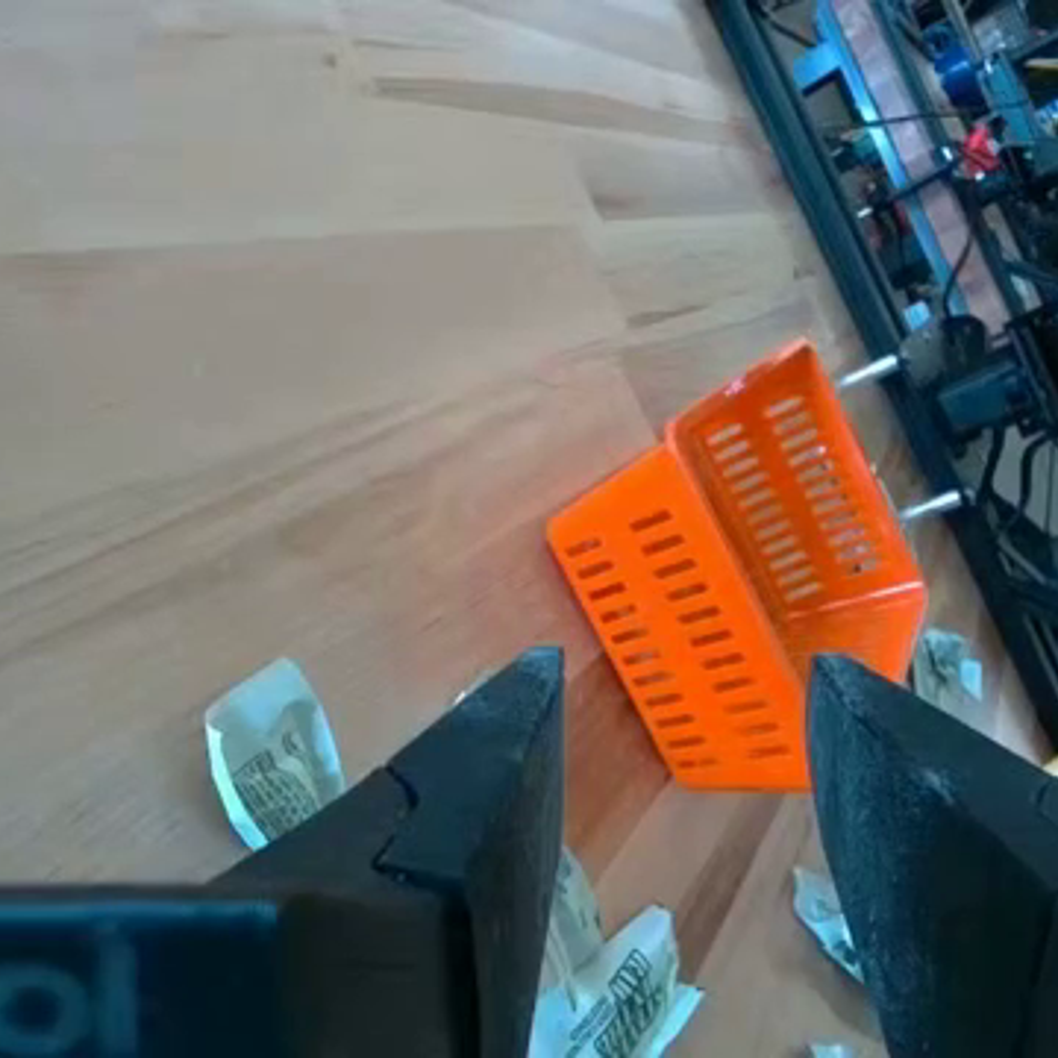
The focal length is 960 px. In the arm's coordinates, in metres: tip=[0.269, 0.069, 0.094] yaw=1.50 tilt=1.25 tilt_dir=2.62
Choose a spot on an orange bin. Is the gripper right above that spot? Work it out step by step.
Orange bin: pixel (706, 592)
Going straight down, the gripper lands at: (183, 889)
Offset right in the picture ≈ 0.090 m
Offset up in the picture ≈ 0.091 m
Picture right, in the arm's axes = (cos(yaw), sin(yaw)) = (cos(1.50), sin(1.50)) = (0.071, 0.997)
Picture up, in the arm's axes = (-sin(yaw), cos(yaw)) = (-0.997, 0.071)
Move = offset right × picture right + offset up × picture up = 0.090 × (0.071, 0.997) + 0.091 × (-0.997, 0.071) = (-0.084, 0.096) m
Target = tip + move = (0.269, 0.069) + (-0.084, 0.096) = (0.185, 0.165) m
Distance to move = √((-0.084)² + 0.096²) = 0.128 m
Lined up (within 0.02 m)? 0.128 ≥ 0.02, so no
